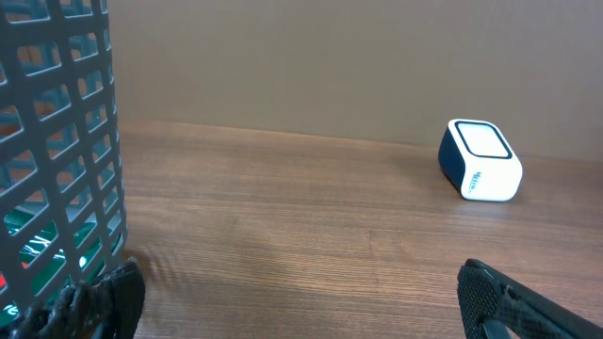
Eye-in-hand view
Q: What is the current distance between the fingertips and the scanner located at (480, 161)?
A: 17.2in
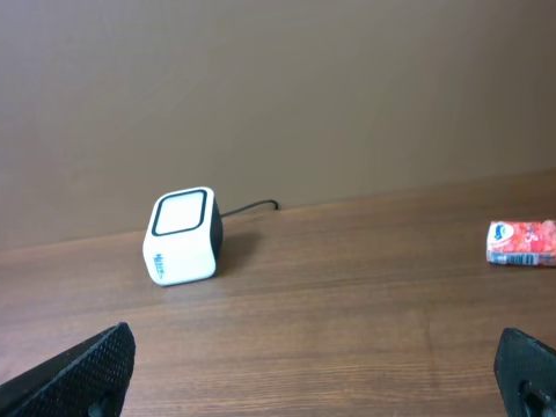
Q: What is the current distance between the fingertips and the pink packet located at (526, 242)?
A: 14.5in
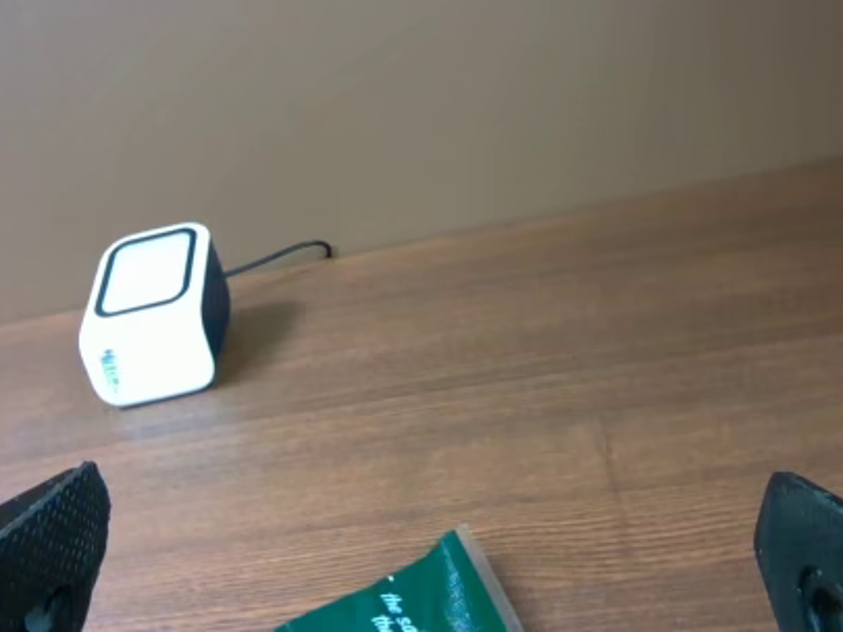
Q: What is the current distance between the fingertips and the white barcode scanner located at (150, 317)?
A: 16.4in
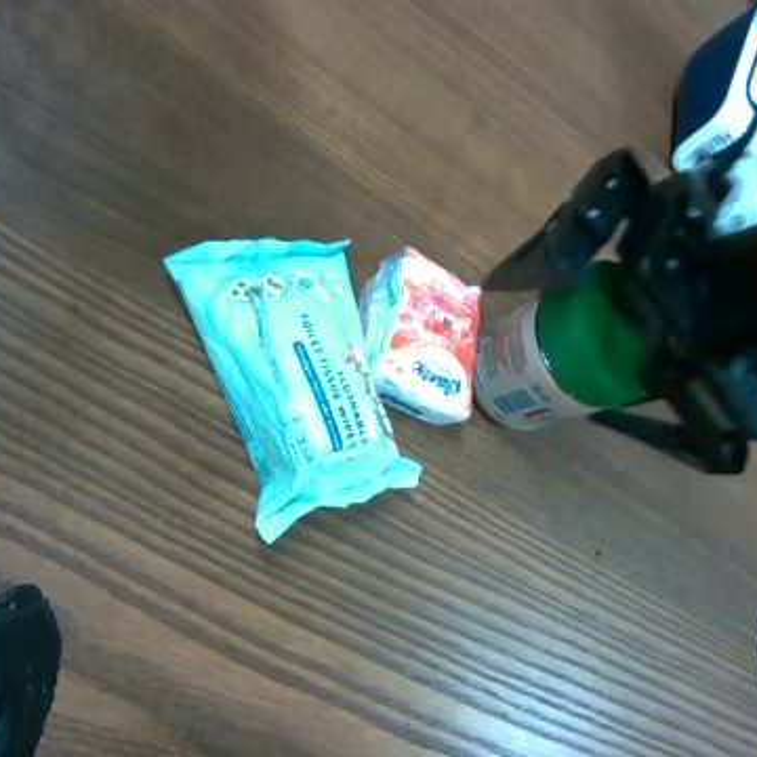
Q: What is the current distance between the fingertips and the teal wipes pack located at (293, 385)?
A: 7.3in
